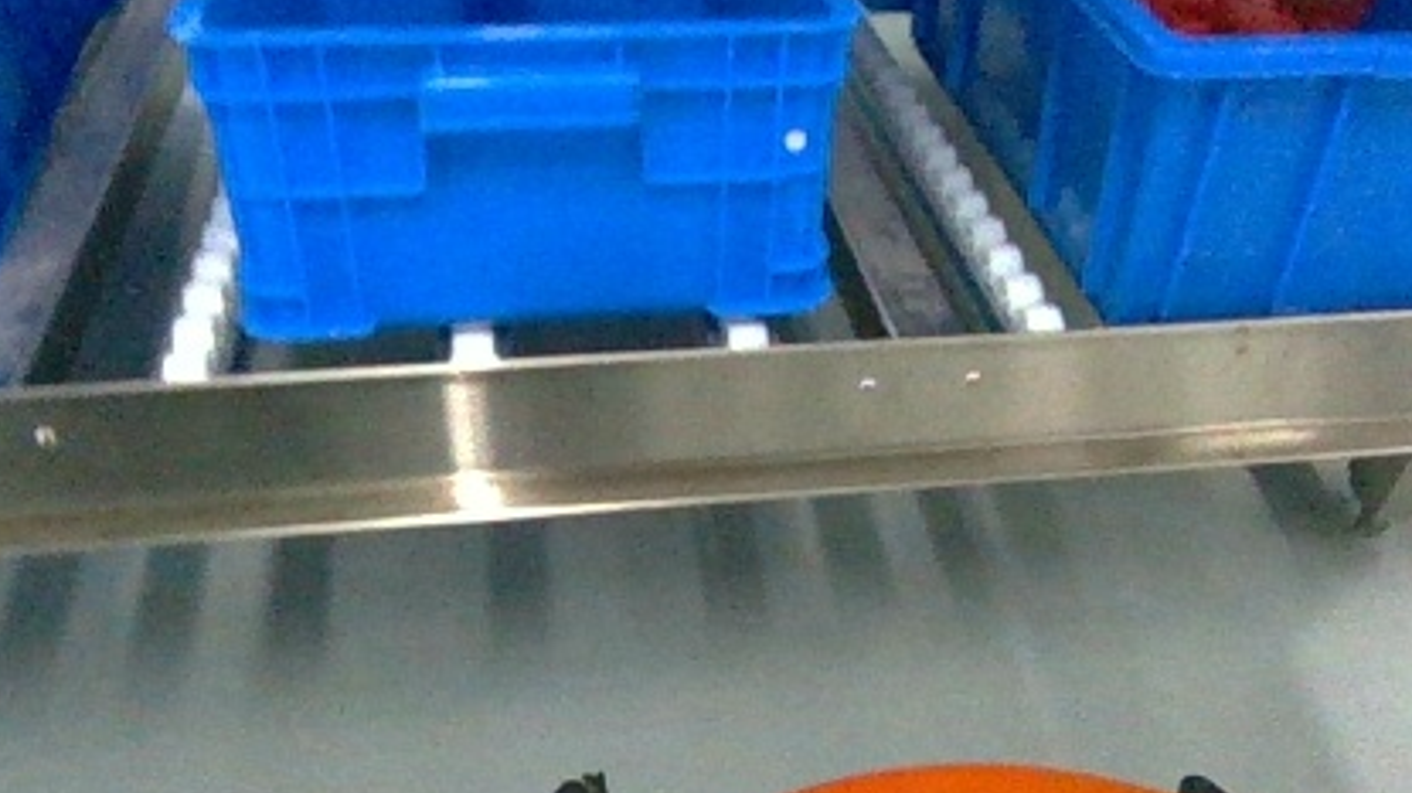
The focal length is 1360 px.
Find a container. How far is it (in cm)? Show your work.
Location: (620, 107)
Endpoints: (195, 82), (844, 48)
Apparent size = sqrt((844 - 195)**2 + (82 - 48)**2) = 650 px
Actual size ~ 29.0 cm
Depth = focal length * actual size / apparent size = 1360 * 29.0 / 650 = 60.7 cm
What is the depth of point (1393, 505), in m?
1.101
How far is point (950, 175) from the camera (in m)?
0.876
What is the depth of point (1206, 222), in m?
0.709
